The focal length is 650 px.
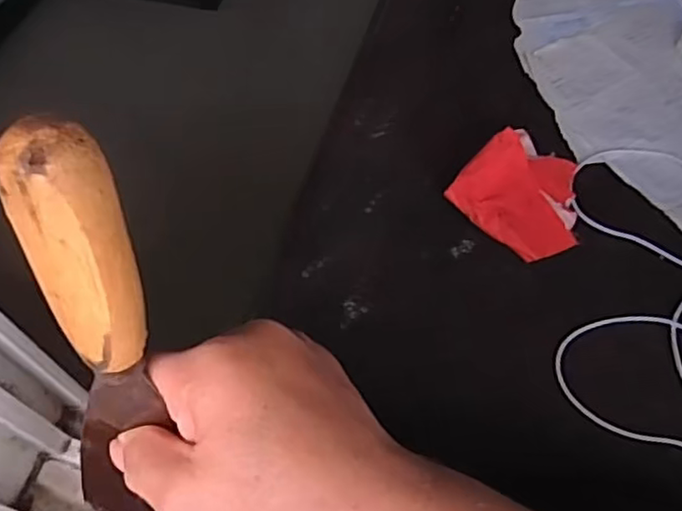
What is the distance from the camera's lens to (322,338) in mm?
536

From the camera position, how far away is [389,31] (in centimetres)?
69.2

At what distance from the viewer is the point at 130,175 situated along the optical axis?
6.515 ft

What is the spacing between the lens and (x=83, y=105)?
75.38 inches

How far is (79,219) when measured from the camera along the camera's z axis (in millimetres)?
157

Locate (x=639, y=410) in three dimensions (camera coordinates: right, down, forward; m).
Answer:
(0.227, 0.118, 0.497)

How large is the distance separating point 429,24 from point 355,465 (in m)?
0.597

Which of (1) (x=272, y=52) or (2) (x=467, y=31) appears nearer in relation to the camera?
(2) (x=467, y=31)

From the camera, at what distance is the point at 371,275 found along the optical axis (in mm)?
560

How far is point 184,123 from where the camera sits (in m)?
1.982

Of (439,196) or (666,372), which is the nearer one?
(666,372)

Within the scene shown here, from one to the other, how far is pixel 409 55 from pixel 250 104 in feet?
4.404

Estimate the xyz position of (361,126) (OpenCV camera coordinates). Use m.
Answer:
(0.020, -0.127, 0.641)

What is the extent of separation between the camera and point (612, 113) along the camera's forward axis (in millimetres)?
641

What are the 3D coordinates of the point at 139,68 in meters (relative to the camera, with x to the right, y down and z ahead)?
(-0.601, -0.559, 1.947)

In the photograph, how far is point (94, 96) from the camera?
6.325 feet

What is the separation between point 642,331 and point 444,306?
0.512ft

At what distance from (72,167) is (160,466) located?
102mm

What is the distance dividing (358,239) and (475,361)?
0.143m

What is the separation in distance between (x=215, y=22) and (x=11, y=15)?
577 millimetres

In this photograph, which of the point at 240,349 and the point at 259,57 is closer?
the point at 240,349

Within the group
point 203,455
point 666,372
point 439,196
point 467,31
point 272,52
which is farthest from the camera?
point 272,52

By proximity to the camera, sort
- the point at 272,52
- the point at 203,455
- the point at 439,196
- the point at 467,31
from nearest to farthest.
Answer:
1. the point at 203,455
2. the point at 439,196
3. the point at 467,31
4. the point at 272,52
